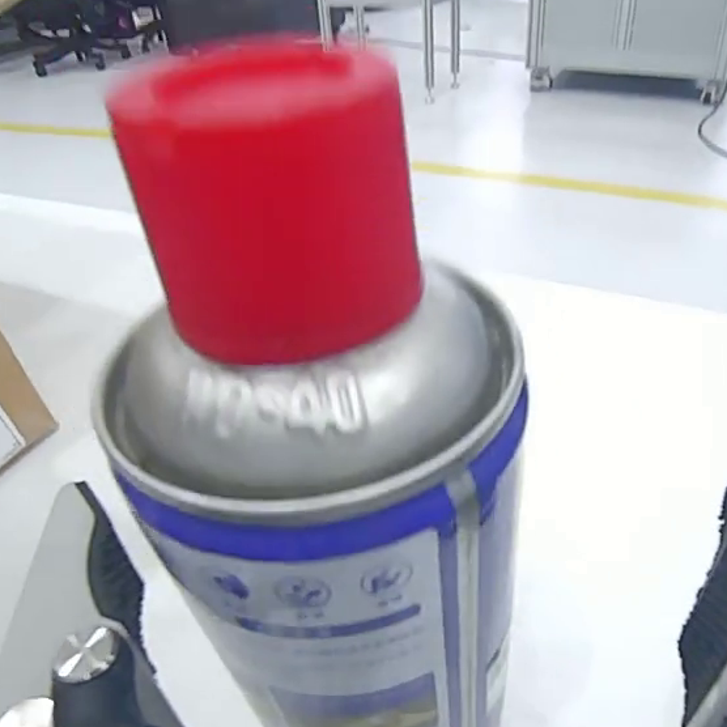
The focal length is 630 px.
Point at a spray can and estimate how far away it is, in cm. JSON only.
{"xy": [311, 428], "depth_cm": 7.4}
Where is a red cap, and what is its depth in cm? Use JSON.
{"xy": [266, 154], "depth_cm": 6.1}
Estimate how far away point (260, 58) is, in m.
0.07
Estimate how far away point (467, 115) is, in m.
2.75
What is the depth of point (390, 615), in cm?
8.9
